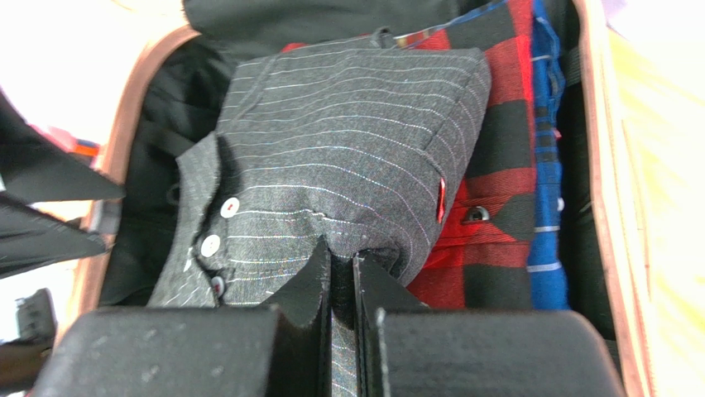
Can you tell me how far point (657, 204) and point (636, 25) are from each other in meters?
0.153

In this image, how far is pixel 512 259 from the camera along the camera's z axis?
18.4cm

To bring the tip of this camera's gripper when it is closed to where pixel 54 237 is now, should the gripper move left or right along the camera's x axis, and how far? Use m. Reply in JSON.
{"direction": "left", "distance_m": 0.185}

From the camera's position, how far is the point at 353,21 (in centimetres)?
32.9

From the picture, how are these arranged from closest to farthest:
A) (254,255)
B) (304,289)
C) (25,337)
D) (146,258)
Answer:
(304,289) < (254,255) < (146,258) < (25,337)

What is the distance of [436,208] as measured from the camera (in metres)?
0.148

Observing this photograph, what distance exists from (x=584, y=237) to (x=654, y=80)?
0.598ft

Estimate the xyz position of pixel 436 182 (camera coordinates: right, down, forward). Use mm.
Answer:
(37, -6, 149)

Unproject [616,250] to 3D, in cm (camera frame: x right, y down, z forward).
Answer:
(13.4, 2.7, 17.6)

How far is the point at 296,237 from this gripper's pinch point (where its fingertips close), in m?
0.021

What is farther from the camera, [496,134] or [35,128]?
[35,128]

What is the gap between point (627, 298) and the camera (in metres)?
0.169

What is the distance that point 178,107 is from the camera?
0.405 metres

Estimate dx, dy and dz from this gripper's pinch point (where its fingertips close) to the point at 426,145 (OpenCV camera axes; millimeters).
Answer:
(34, -39, 2)

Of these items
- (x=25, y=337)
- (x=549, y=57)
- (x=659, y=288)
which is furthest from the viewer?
(x=25, y=337)

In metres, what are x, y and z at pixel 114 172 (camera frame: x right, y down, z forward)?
(-0.234, -0.024, 0.355)

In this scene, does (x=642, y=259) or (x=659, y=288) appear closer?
(x=642, y=259)

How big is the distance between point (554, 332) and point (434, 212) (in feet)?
0.381

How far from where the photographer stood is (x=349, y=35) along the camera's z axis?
0.341m

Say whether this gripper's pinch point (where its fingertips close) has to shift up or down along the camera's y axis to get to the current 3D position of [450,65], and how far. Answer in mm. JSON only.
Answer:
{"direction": "up", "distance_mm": 84}

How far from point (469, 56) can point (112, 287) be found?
363 millimetres

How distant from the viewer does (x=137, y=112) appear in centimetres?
38.4

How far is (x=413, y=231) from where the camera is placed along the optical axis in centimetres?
13.9

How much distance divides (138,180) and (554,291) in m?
0.385

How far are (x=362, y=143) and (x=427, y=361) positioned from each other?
13.2 centimetres

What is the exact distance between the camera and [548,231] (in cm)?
19.0

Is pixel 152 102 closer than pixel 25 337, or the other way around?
pixel 152 102
